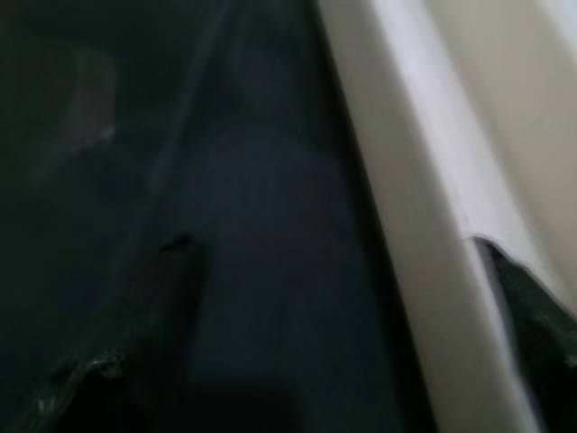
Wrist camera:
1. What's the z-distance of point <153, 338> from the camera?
6.6 cm
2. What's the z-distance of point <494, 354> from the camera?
7.6 cm
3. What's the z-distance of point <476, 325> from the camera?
8.1 cm
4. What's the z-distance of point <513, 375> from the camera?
7.3 cm
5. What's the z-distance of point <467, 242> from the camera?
8.5 cm
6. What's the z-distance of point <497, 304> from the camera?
7.8 cm
